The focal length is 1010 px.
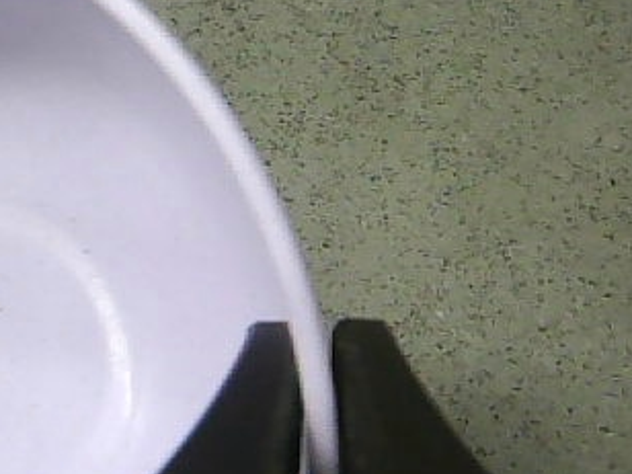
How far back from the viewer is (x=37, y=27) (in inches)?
5.64

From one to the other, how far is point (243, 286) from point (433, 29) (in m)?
0.336

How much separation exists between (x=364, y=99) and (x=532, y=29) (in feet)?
0.295

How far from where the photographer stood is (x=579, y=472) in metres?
0.362

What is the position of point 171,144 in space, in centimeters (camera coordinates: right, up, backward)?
(-2.1, 1.3, -14.7)

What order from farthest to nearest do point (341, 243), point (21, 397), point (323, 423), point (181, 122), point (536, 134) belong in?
point (536, 134) > point (341, 243) > point (21, 397) > point (181, 122) > point (323, 423)

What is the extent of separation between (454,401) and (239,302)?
0.783 ft

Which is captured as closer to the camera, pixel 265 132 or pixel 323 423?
pixel 323 423

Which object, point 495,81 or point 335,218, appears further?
point 495,81

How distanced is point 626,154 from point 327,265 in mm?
139

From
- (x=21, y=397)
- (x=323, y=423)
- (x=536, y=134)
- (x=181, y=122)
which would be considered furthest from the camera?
(x=536, y=134)

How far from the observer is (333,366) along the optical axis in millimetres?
107

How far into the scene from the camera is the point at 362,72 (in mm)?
446

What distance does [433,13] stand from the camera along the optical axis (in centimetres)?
46.5

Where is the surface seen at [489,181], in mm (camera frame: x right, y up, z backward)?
(72, 23, -420)

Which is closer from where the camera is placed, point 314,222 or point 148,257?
point 148,257

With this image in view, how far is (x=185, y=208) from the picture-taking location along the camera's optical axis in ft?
0.494

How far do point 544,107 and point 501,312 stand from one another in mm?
103

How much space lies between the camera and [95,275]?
0.164 metres

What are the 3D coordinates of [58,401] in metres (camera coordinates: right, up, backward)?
(-0.041, -0.026, -0.167)

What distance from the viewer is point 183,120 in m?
0.141

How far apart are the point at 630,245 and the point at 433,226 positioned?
0.078 meters

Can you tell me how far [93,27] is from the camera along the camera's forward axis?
5.45 inches
